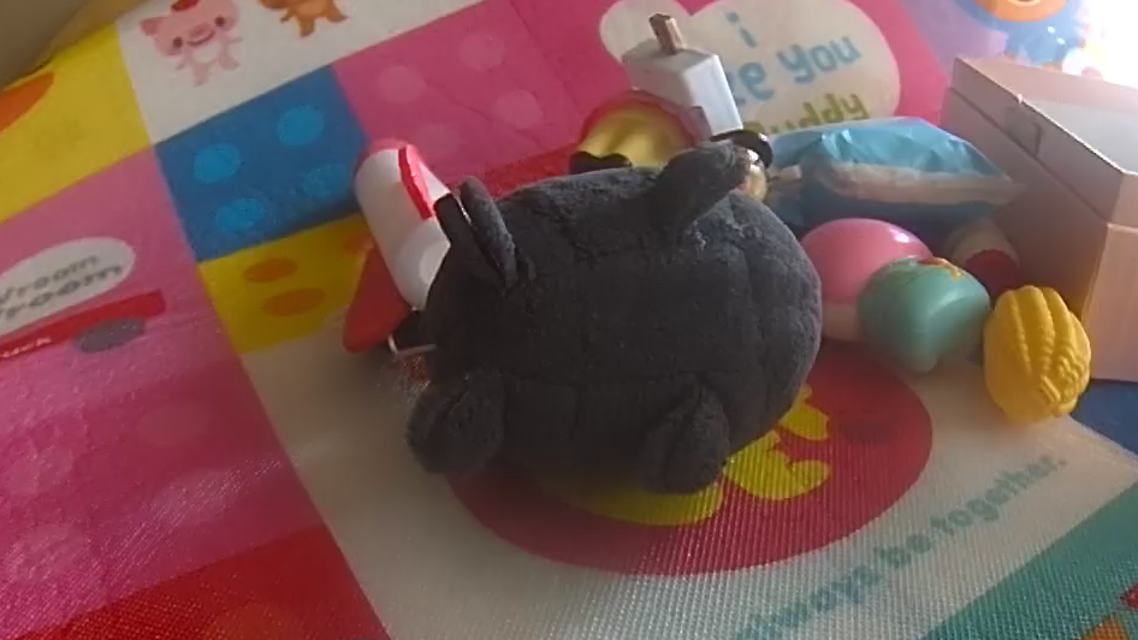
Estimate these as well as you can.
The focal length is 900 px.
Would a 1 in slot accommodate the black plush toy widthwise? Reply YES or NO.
NO
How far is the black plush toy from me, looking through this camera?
6.9 in
